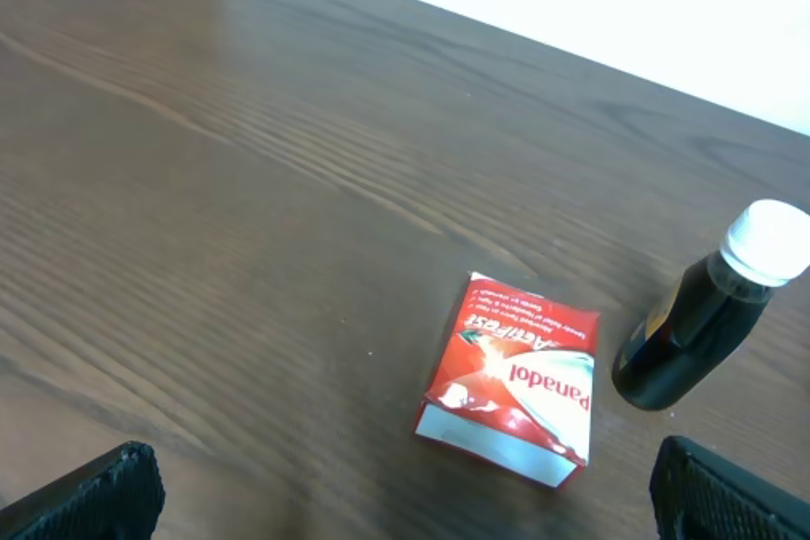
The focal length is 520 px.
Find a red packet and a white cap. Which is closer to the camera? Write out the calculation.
Red packet: pixel (509, 394), depth ≈ 22.1 cm
White cap: pixel (777, 241), depth ≈ 19.7 cm
Depths: 19.7 < 22.1
Closer to the camera: white cap
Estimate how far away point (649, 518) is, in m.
0.23
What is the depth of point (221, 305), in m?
0.27
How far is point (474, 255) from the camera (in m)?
0.32
